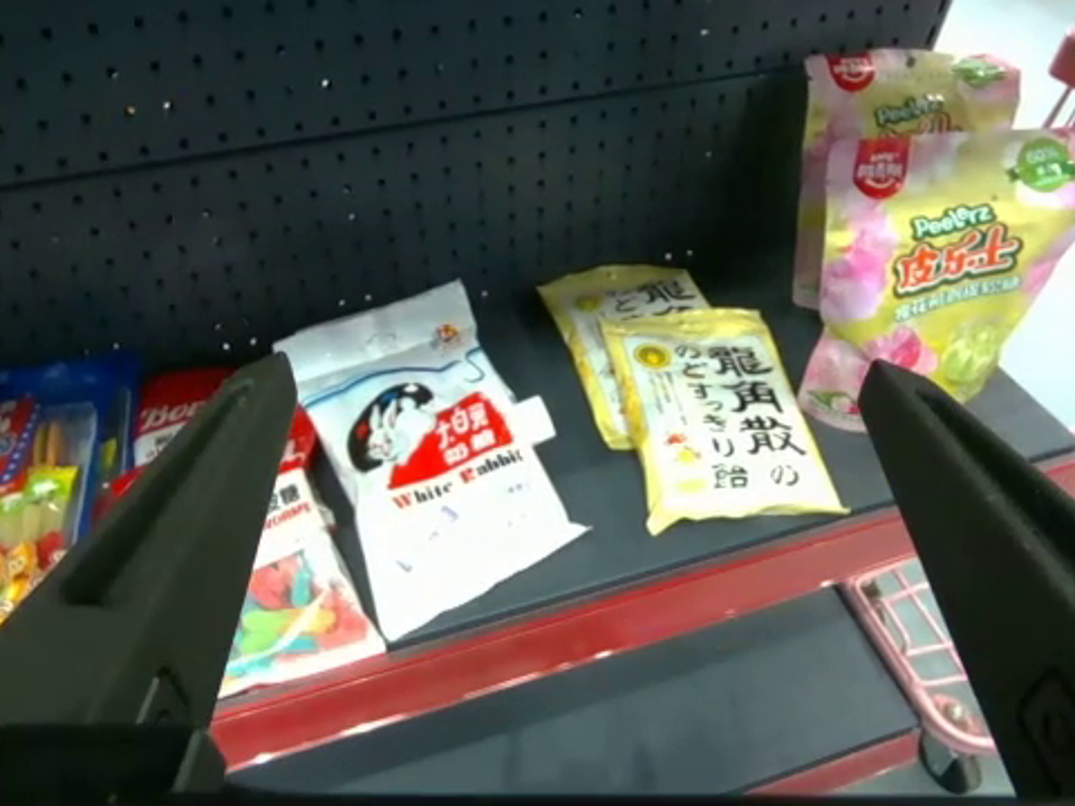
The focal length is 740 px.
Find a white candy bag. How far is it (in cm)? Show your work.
Pixel: (406, 399)
Opposite edges: (343, 487), (513, 402)
Size in pixels = √((513 - 343)² + (487 - 402)²) = 190 px
Real size ≈ 12.3 cm
Depth = focal length × real size / size in pixels = 740 × 12.3 / 190 = 47.9 cm
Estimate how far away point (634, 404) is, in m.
0.515
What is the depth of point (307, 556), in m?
0.430
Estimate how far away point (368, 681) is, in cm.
42.0
